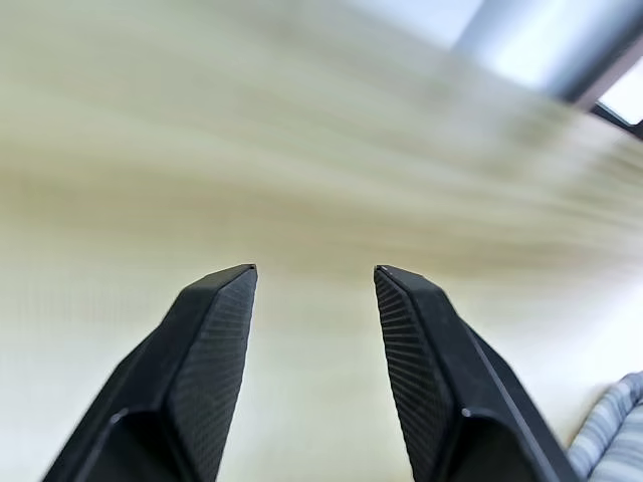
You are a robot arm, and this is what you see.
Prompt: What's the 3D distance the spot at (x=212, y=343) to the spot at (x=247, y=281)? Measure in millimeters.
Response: 28 millimeters.

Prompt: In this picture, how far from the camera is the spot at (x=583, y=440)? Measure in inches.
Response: 7.5 inches.

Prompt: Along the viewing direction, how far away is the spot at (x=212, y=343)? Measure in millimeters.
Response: 65 millimeters.

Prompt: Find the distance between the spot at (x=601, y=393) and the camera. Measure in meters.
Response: 0.221 meters.

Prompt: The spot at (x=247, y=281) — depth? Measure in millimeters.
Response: 91 millimeters.

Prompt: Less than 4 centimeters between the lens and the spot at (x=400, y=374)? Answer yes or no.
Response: No.

